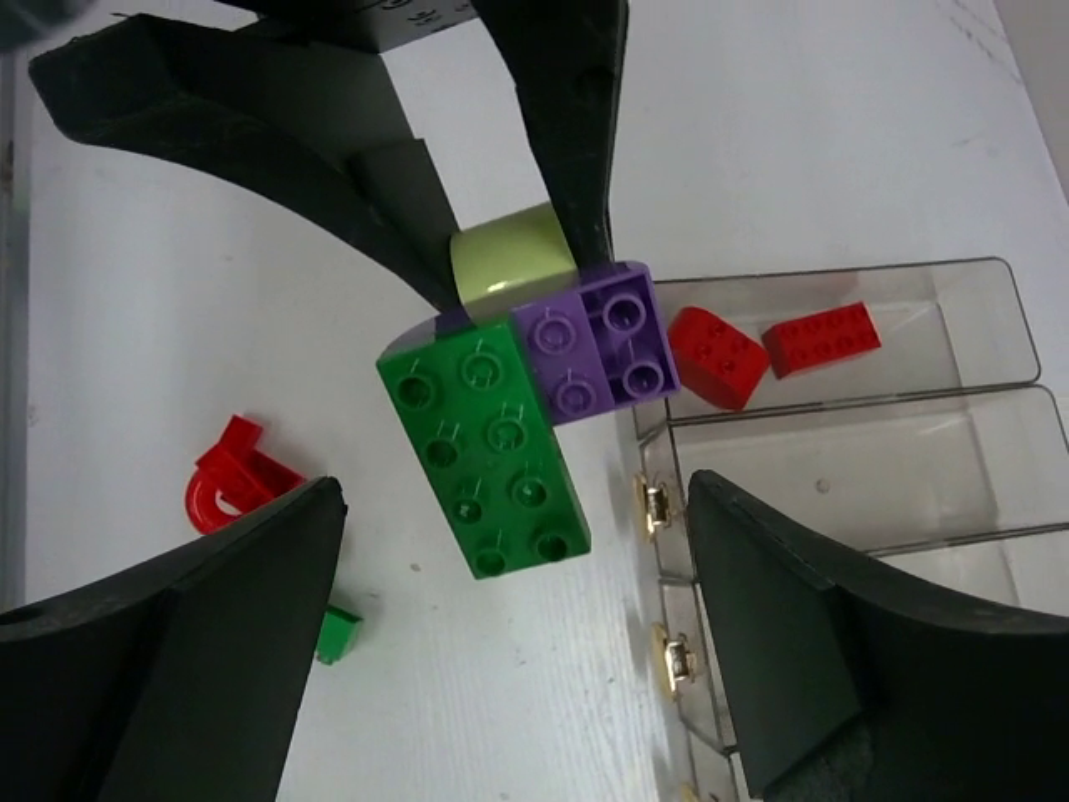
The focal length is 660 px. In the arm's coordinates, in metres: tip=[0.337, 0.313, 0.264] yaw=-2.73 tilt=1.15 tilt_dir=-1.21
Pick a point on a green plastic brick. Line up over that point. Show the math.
Green plastic brick: at (461, 391)
Going straight down, the gripper lands at: (511, 496)
Offset right in the image ~ -0.011 m
Offset up in the image ~ 0.021 m
Image right, in the arm's axes = (cos(yaw), sin(yaw)) = (cos(-2.73), sin(-2.73)) = (-0.916, -0.400)
Image up, in the arm's axes = (-sin(yaw), cos(yaw)) = (0.400, -0.916)
Move = offset right * image right + offset up * image up = -0.011 * (-0.916, -0.400) + 0.021 * (0.400, -0.916) = (0.018, -0.015) m
Target = tip + move = (0.337, 0.313) + (0.018, -0.015) = (0.355, 0.298) m
Length of the move = sqrt(0.018**2 + (-0.015)**2) = 0.023 m
Lined up to begin with (within 0.02 m)? 0.023 >= 0.02, so no
